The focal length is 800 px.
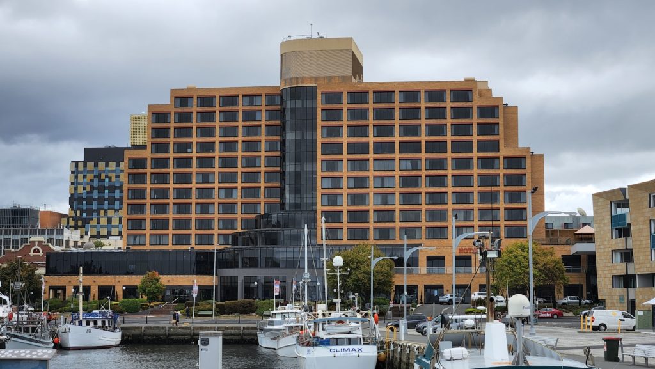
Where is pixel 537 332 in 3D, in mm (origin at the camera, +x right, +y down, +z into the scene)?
(16985, 11944, 64688)

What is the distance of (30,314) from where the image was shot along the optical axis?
3009 inches

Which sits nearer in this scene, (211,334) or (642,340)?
(211,334)

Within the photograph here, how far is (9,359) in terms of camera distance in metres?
20.6

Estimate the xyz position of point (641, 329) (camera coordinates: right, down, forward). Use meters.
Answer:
(26.42, 12.15, 67.25)

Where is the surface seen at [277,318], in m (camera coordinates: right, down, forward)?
(-4.88, 13.06, 77.81)

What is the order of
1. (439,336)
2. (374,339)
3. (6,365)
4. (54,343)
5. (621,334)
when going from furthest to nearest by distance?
(54,343), (621,334), (374,339), (439,336), (6,365)

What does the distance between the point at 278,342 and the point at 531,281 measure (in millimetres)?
27398

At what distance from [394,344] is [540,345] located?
21436mm

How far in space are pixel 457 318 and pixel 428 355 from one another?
12698 millimetres

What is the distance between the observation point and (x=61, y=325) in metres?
79.1

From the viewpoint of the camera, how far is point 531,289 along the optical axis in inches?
2053

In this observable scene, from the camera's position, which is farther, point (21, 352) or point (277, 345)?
point (277, 345)

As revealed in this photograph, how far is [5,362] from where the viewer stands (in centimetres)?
2073

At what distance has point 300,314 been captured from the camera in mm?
75312

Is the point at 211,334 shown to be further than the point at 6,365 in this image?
Yes

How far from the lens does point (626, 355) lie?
1686 inches

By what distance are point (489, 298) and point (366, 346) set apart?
16.5m

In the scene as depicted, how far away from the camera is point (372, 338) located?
169 ft

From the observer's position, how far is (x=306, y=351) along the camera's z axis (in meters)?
49.5

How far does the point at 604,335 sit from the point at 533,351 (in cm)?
3094

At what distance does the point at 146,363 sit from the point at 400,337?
20859 millimetres

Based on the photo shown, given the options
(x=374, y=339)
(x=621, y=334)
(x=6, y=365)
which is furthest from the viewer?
(x=621, y=334)
